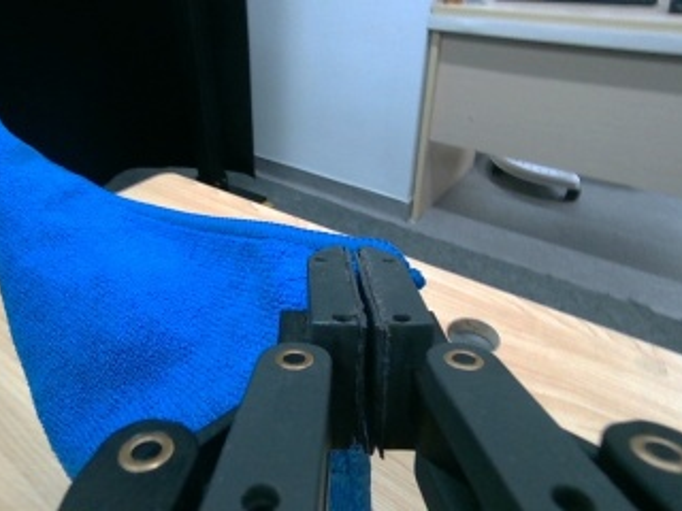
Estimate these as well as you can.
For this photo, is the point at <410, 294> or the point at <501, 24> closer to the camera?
The point at <410, 294>.
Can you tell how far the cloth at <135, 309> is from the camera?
0.148 m.
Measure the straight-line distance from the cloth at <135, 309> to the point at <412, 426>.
0.106 m.
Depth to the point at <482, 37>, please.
1.365 m.
